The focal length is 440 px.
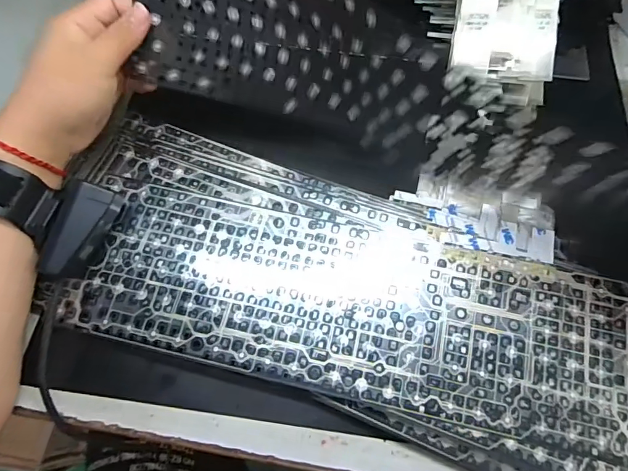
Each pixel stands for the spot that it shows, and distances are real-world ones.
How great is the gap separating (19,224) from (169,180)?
106 mm

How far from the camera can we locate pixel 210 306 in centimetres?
33.4

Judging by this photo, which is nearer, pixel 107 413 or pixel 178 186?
pixel 107 413

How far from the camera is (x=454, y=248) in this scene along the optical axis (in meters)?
0.34

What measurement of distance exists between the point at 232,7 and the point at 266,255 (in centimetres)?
18.8

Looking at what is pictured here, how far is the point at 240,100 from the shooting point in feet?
1.18

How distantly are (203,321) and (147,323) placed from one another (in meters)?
0.04

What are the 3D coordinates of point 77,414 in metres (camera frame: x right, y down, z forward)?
(-0.166, 0.124, 0.336)

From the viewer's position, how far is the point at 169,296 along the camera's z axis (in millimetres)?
339

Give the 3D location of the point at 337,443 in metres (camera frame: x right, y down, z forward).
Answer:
(0.018, 0.143, 0.321)

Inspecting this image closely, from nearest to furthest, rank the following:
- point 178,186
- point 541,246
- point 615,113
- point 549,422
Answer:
point 549,422 → point 541,246 → point 178,186 → point 615,113

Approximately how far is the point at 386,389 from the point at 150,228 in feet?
0.71

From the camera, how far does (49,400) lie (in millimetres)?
331

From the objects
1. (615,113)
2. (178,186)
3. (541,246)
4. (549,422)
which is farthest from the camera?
(615,113)

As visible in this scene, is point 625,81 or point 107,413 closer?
point 107,413

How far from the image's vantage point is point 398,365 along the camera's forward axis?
0.31 metres

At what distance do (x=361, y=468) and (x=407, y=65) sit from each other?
0.27 meters

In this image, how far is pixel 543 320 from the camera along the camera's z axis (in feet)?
1.03

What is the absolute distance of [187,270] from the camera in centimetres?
34.5

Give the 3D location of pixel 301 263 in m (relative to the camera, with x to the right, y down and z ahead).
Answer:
(-0.008, 0.020, 0.341)

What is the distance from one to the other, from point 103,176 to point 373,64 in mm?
244

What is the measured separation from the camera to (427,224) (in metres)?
0.34

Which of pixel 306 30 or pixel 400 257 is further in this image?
pixel 400 257
